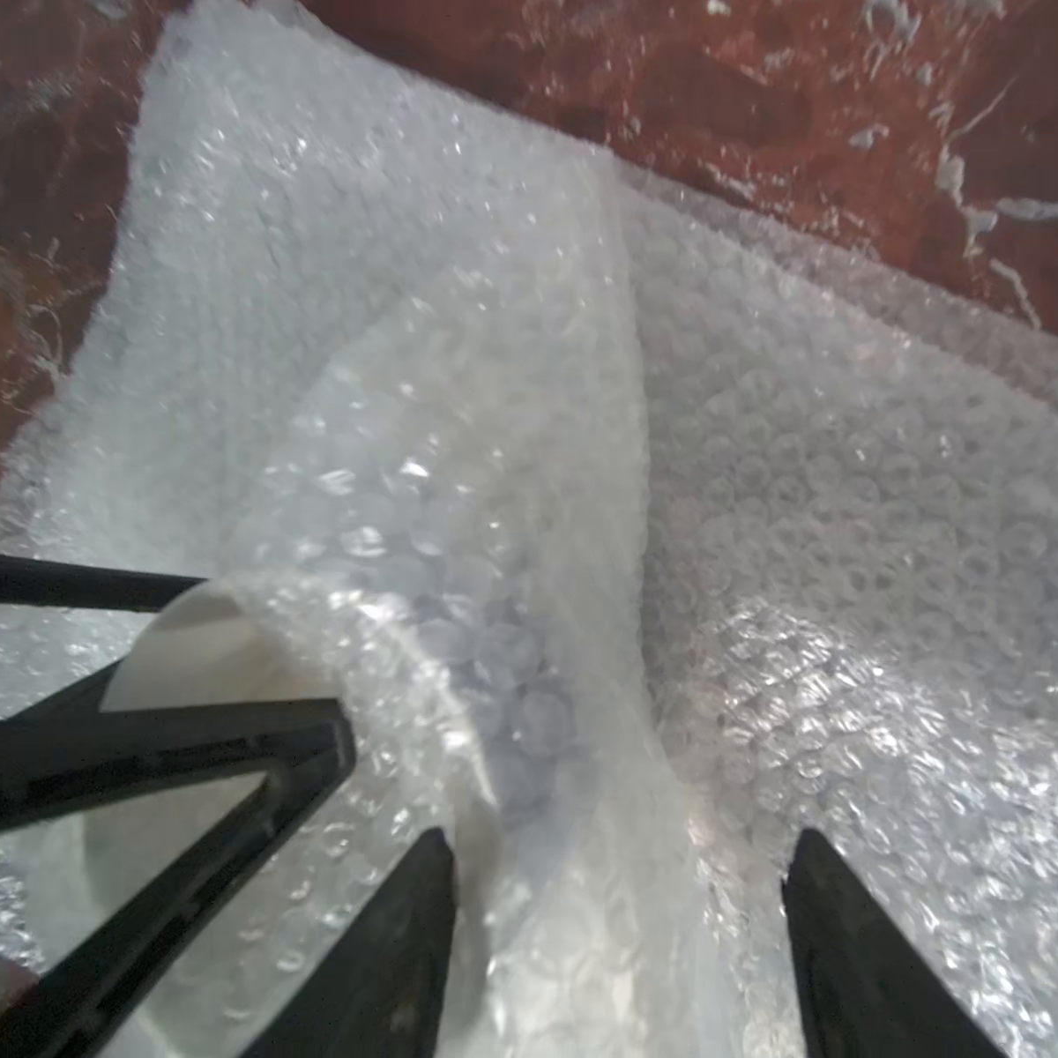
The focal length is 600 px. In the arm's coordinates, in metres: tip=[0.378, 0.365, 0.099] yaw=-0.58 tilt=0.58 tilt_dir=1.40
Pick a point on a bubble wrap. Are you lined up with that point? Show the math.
Bubble wrap: pixel (1051, 626)
Where the gripper would land: (689, 726)
Offset right in the picture ~ 0.091 m
Offset up in the picture ~ 0.031 m
Picture right, in the arm's axes = (cos(yaw), sin(yaw)) = (cos(-0.58), sin(-0.58)) = (0.836, -0.548)
Picture up, in the arm's axes = (-sin(yaw), cos(yaw)) = (0.548, 0.836)
Move = offset right * picture right + offset up * picture up = 0.091 * (0.836, -0.548) + 0.031 * (0.548, 0.836) = (0.093, -0.024) m
Goal = tip + move = (0.378, 0.365) + (0.093, -0.024) = (0.471, 0.341) m
Distance to move = sqrt(0.093**2 + (-0.024)**2) = 0.096 m
Lined up (within 0.02 m)? 0.096 >= 0.02, so no
